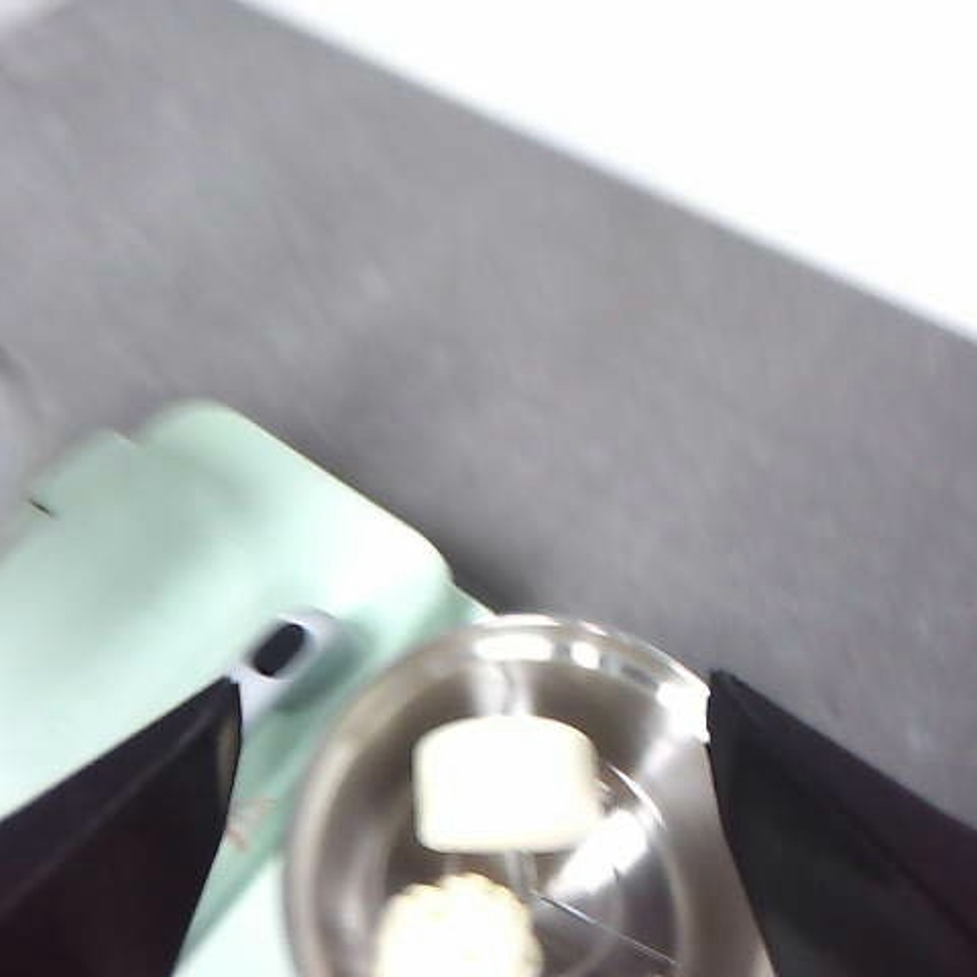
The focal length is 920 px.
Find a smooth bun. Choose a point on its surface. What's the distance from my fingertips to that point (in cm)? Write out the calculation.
Where the fingertips would meet: pixel (479, 705), depth ≈ 12.3 cm
Smooth bun: pixel (503, 782), depth ≈ 29.9 cm
Ahead = object depth - fingertip depth = 29.9 - 12.3 = 17.6 cm
Right of the fingertips ≈ 0.9 cm
Down from the fingertips ≈ 6.7 cm
Straight-line distance = √(ahead² + right² + down²) = √(17.6² + 0.9² + 6.7²) = 18.9 cm
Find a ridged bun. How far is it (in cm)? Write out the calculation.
Pixel: (458, 933)
Edges: (379, 925), (532, 925)
Apparent size = 532 - 379 = 153 px
Physical size ≈ 4.8 cm
Distance from the camera = focal length · physical size / apparent size = 920 · 4.8 / 153 = 28.9 cm
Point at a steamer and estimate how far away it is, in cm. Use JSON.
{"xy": [658, 691], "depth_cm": 29.7}
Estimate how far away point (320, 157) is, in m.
0.677
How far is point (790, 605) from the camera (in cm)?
48.0
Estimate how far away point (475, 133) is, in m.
0.697
